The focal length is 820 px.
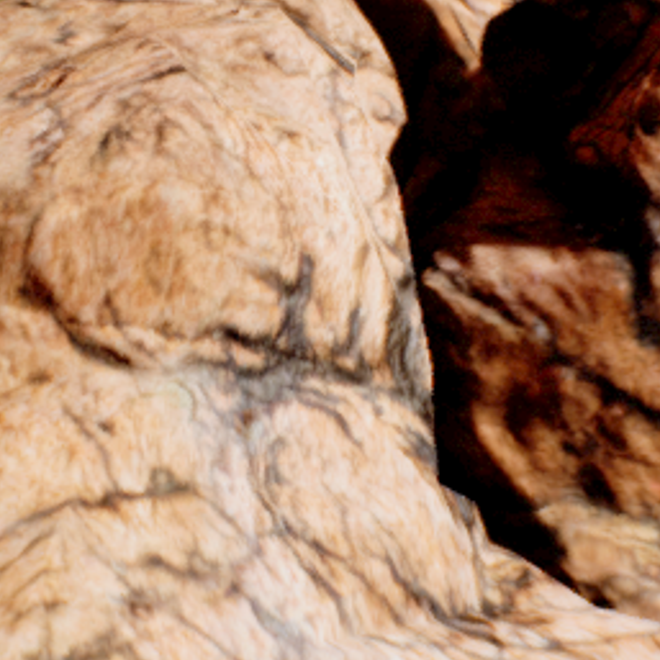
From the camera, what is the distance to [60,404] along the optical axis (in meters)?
5.21

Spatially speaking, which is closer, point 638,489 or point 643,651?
point 643,651

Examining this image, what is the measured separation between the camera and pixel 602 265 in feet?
24.5

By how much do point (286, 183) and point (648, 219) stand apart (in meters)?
3.32

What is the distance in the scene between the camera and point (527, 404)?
24.6 ft

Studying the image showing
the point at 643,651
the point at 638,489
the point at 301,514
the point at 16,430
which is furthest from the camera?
the point at 638,489

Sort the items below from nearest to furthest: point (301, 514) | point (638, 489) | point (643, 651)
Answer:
point (301, 514) → point (643, 651) → point (638, 489)

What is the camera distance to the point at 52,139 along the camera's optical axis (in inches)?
226

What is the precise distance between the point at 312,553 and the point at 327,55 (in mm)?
5276

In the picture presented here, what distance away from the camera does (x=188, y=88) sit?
19.7 feet

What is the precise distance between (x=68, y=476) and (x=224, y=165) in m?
2.43

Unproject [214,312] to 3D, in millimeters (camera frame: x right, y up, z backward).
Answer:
(-828, 152, -5766)

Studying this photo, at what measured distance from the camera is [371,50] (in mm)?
9420

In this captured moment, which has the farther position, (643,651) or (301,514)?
(643,651)

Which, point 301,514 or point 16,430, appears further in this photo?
point 301,514

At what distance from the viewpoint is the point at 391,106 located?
940 cm

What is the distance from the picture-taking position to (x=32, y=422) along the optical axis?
16.7 ft

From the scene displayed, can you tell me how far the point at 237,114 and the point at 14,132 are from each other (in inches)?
70.0

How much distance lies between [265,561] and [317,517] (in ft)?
2.19

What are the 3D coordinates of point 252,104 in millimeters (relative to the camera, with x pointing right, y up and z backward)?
(-686, 2001, -6974)

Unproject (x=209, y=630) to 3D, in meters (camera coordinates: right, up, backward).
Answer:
(-0.62, -1.44, -4.31)

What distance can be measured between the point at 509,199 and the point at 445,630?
422 cm

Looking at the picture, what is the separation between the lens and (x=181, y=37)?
715 centimetres
